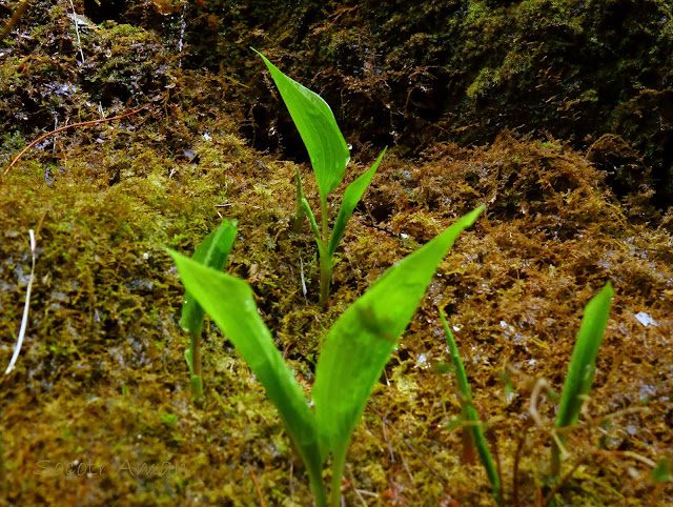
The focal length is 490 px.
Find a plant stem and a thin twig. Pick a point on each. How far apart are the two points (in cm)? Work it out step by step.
Plant stem: at (324, 257), depth: about 16.4 cm
Thin twig: at (27, 296), depth: about 12.9 cm
Difference across the image: about 7.8 cm
Depth difference = 16.4 - 12.9 = 3.5 cm
Straight-line distance = sqrt(difference across the image^2 + depth difference^2) = sqrt(7.8^2 + 3.5^2) = 8.5 cm
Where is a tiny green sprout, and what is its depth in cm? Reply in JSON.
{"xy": [322, 165], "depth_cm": 16.0}
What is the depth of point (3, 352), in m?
0.120
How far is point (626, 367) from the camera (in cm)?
14.0
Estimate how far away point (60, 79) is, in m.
0.219
